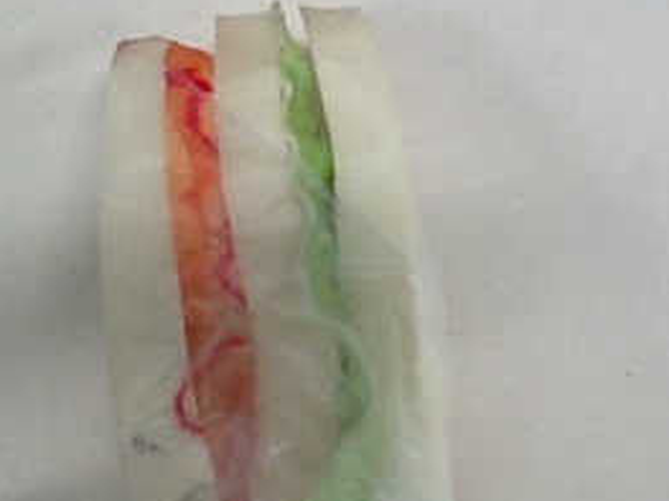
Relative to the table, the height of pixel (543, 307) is 0 millimetres.
